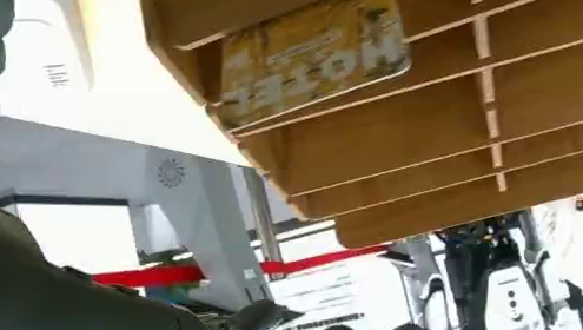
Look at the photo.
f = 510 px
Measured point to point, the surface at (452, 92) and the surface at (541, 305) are two hundred sixteen centimetres apart.
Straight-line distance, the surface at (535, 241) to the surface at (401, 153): two hundred twenty-three centimetres.
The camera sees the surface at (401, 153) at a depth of twenty-two centimetres.
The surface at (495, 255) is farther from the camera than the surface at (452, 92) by one hundred eighty-eight centimetres.
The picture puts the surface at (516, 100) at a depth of twenty-one centimetres.
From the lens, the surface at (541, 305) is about two hundred four centimetres away.
